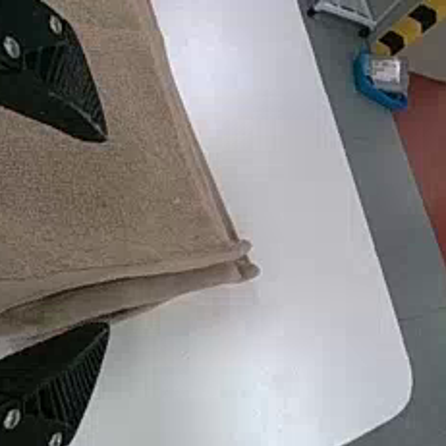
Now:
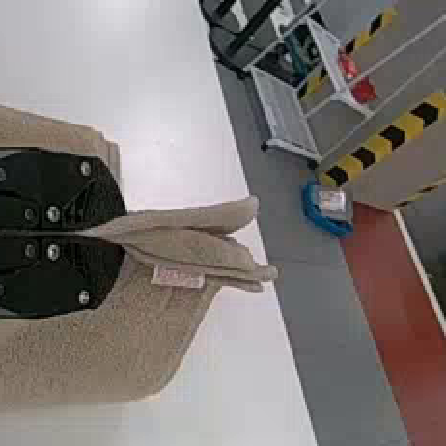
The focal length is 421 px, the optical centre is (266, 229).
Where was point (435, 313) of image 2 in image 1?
out of view
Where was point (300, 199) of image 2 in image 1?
[351, 72]
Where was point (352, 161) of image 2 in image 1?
[409, 23]
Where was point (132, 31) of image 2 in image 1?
out of view
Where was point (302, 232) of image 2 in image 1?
[353, 106]
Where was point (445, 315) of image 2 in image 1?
out of view
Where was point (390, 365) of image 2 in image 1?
[444, 240]
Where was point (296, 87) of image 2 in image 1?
out of view
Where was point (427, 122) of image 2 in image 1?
out of view
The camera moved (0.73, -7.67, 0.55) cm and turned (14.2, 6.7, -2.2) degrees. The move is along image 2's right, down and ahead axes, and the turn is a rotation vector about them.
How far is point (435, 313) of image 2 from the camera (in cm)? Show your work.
In image 1: out of view, so can't triangulate
Estimated depth: about 269.4 cm
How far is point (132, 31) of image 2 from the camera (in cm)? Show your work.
In image 1: out of view, so can't triangulate
Estimated depth: about 51.8 cm
